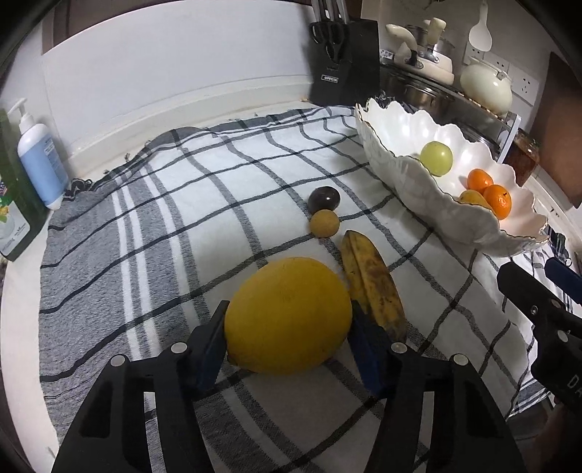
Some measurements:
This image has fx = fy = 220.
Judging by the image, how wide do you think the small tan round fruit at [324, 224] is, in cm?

2.3 centimeters, roughly.

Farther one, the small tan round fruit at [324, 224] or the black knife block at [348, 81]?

Probably the black knife block.

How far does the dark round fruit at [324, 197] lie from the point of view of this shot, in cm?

Estimated at 17.8 centimeters.

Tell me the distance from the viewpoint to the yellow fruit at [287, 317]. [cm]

It's 8.0 centimeters away.

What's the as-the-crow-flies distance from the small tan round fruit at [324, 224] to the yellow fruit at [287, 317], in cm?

Around 9.9 centimeters, point to point.

